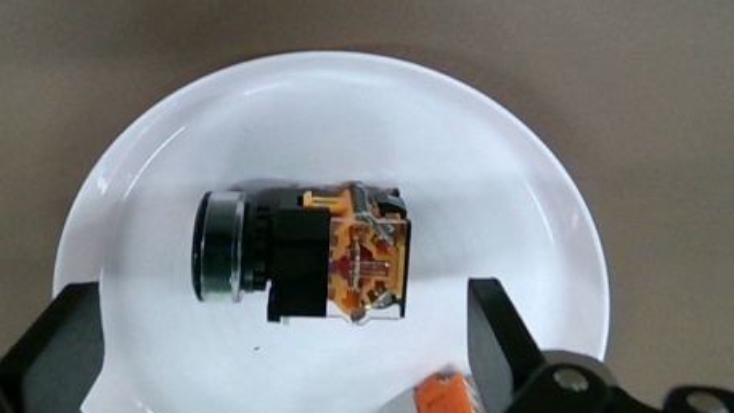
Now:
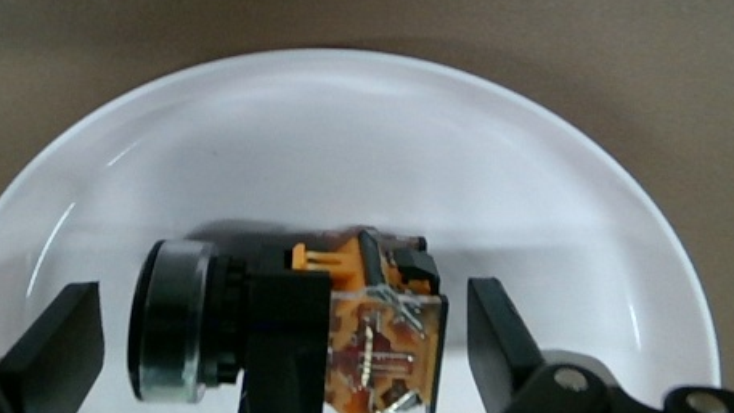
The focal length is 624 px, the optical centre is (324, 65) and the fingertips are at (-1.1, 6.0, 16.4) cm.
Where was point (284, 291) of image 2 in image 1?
[298, 220]
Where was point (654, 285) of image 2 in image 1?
[560, 214]
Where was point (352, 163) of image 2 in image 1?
[345, 133]
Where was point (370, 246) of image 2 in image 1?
[358, 193]
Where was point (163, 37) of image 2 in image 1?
[208, 47]
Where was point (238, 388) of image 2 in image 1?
[267, 292]
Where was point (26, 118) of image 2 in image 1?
[108, 109]
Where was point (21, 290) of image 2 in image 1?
[108, 232]
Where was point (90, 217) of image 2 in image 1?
[156, 179]
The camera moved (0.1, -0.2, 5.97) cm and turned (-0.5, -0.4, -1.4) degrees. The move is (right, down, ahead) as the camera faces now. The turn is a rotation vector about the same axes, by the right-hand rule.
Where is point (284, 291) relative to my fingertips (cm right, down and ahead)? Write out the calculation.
Match in image 1: (298, 220)
Lens distortion: small
Corrected for the turn = (298, 220) rotated by (0.5, 0.4, 1.4) degrees = (299, 214)
Parallax in y = 214 - 291 = -77 px
Pixels from centre = 214 - 65 = 149 px
Depth = (focal length * move down - pixels from centre * move ahead) / parallax = (624 * (-0.2) - 149 * 5.97) / (-77) = (-124.8 - 889.53) / (-77) = -1014.33 / (-77) = 13.2 cm
Right of the camera = (x - centre x) * depth / focal length = (284 - 324) * 13.2 / 624 = -0.8 cm
Down from the camera = (y - centre y) * depth / focal length = (291 - 65) * 13.2 / 624 = 4.8 cm
Offset = (right, down, depth) - fingertips = (-0.8, 4.8, 13.2) - (-1.1, 6.0, 16.4) = (0.3, -1.2, -3.2) cm
Would closing now pinch that exact spot? maybe
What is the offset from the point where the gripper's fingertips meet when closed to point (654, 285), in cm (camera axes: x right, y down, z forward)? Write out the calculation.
Match in image 1: (560, 214)
Lens distortion: small
Corrected for the turn = (560, 214) rotated by (0.5, 0.4, 1.4) degrees = (561, 214)
Parallax in x = 561 - 654 = -93 px
Pixels from centre = 561 - 324 = 237 px
Depth = (focal length * move right - pixels from centre * move ahead) / parallax = (624 * 0.1 - 237 * 5.97) / (-93) = (62.4 - 1414.89) / (-93) = -1352.49 / (-93) = 14.5 cm
Right of the camera: about 7.8 cm
Down from the camera: about 5.2 cm
Offset = (right, down, depth) - fingertips = (7.8, 5.2, 14.5) - (-1.1, 6.0, 16.4) = (8.9, -0.8, -1.9) cm
Would closing now pinch that exact spot? no
